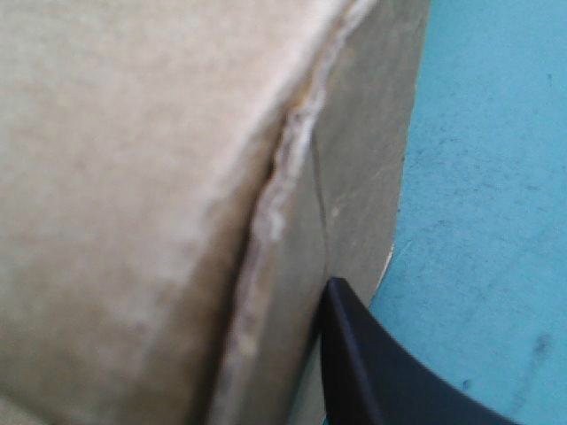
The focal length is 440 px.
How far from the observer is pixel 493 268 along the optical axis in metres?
0.217

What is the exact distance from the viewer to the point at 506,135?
0.241 meters

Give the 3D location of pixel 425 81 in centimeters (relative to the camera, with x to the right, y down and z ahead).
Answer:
(8.6, -6.6, 26.3)

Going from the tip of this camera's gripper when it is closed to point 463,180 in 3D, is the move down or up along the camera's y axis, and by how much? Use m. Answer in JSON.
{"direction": "up", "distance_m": 0.038}

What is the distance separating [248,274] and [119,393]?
0.082ft

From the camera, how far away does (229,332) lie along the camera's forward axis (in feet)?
0.235

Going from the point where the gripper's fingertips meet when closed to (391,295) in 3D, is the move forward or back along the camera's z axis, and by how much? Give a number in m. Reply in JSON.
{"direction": "forward", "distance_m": 0.100}

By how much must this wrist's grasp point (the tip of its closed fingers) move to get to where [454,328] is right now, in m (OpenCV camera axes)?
(0.081, 0.033, 0.089)

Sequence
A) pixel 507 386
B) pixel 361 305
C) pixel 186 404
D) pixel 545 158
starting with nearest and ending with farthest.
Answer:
pixel 186 404, pixel 361 305, pixel 507 386, pixel 545 158

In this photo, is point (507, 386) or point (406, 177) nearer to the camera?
point (507, 386)

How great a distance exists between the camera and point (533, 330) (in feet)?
0.668

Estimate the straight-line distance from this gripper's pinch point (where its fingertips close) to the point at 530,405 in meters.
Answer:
0.142

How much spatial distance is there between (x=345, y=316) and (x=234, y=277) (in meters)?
0.034

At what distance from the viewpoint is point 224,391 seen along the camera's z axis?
68mm

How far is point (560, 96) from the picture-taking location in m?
0.242

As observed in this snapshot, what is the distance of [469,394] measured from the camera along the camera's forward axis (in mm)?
199

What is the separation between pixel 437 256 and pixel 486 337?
43mm

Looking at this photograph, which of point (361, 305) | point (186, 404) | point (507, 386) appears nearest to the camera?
point (186, 404)

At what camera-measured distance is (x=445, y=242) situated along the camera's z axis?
8.94 inches

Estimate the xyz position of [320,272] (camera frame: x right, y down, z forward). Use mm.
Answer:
(9, 19, 101)

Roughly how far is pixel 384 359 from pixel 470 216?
17.1 cm

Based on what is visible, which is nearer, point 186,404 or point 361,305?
point 186,404

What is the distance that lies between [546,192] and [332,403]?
0.184 meters

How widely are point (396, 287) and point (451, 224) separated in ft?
0.145

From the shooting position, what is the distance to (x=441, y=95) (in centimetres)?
25.8

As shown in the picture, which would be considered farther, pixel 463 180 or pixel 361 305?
pixel 463 180

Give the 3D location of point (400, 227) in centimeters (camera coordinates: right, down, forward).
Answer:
(6.3, 1.9, 23.4)
